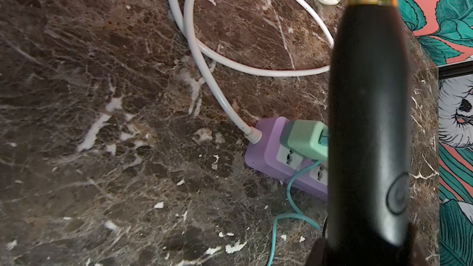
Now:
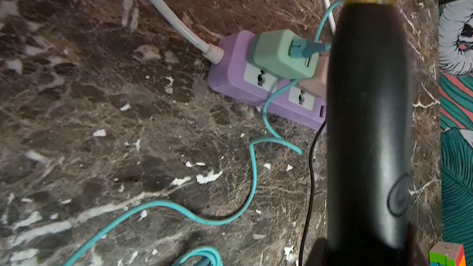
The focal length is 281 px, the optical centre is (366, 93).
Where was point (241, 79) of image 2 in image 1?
[274, 159]
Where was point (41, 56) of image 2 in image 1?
[130, 140]
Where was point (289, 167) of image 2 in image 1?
[301, 239]
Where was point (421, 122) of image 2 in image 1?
[421, 194]
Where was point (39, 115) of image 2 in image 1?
[120, 190]
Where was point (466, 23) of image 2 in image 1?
[464, 99]
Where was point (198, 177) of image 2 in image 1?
[227, 247]
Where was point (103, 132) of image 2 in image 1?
[162, 205]
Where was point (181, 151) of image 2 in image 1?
[216, 221]
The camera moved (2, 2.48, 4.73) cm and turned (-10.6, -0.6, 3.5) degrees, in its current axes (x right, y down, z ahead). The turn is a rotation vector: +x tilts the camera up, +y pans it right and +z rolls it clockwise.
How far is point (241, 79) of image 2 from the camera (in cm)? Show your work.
Match in image 1: (274, 159)
Lens distortion: small
With the camera's turn undone = (274, 159) rotated by (10.6, 0.6, -3.5) degrees = (282, 111)
Shift in x = 282 - 241 = 41 px
Pixels from centre = 282 - 366 = -84 px
Depth = (focal length · move right - pixels from centre · move ahead) / shift = (281 · 2 - (-84) · 4.73) / 41 = (562 - (-397.32)) / 41 = 959.32 / 41 = 23.4 cm
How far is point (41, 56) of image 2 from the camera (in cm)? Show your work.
Match in image 1: (130, 140)
Lens distortion: small
With the camera's turn undone = (130, 140) rotated by (10.6, 0.6, -3.5) degrees = (141, 101)
Shift in x = 141 - 41 = 100 px
Pixels from centre = 141 - 366 = -225 px
Depth = (focal length · move right - pixels from centre · move ahead) / shift = (281 · 2 - (-225) · 4.73) / 100 = (562 - (-1064.25)) / 100 = 1626.25 / 100 = 16.3 cm
